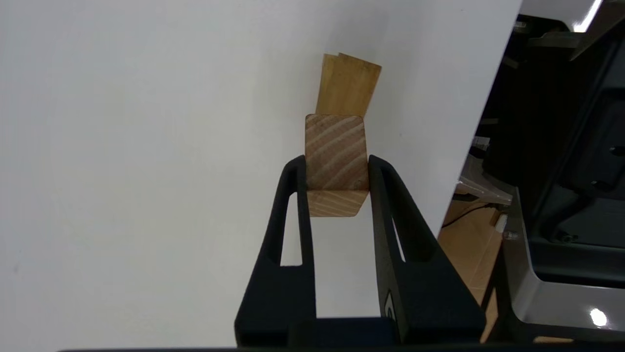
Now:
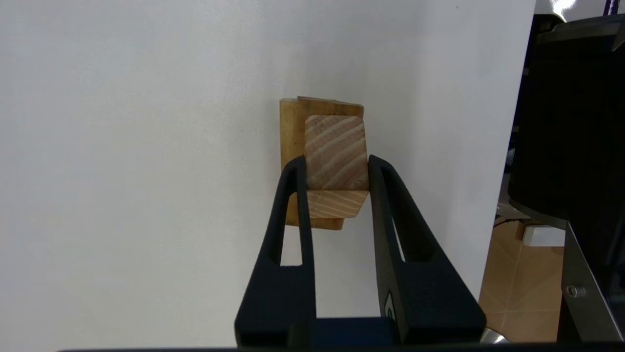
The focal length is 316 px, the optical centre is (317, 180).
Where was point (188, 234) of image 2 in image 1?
[240, 142]
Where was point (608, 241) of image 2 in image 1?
[537, 200]
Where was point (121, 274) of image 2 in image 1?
[187, 164]
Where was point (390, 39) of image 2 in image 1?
[410, 24]
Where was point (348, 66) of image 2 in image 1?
[377, 38]
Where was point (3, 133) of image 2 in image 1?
[127, 45]
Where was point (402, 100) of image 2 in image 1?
[410, 69]
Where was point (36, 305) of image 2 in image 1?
[122, 177]
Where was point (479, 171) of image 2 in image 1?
[455, 131]
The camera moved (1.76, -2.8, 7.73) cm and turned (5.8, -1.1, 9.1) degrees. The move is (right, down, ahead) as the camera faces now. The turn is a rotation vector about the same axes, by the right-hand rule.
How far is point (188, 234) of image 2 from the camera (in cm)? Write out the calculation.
Match in image 1: (240, 142)
Lens distortion: small
Corrected for the turn = (240, 142) rotated by (-5.8, 1.1, -9.1) degrees = (244, 186)
Shift in x = 244 − 188 = 56 px
Pixels from centre = 244 − 317 = -73 px
Depth = (focal length × move right − pixels from centre × move ahead) / shift = (316 × 1.76 − (-73) × 7.73) / 56 = (556.16 − (-564.29)) / 56 = 1120.45 / 56 = 20.0 cm
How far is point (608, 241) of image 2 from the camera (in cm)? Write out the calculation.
Match in image 1: (537, 200)
Lens distortion: small
Corrected for the turn = (537, 200) rotated by (-5.8, 1.1, -9.1) degrees = (550, 196)
Shift in x = 550 − 608 = -58 px
Pixels from centre = 550 − 317 = 233 px
Depth = (focal length × move right − pixels from centre × move ahead) / shift = (316 × 1.76 − 233 × 7.73) / (-58) = (556.16 − 1801.09) / (-58) = -1244.93 / (-58) = 21.5 cm
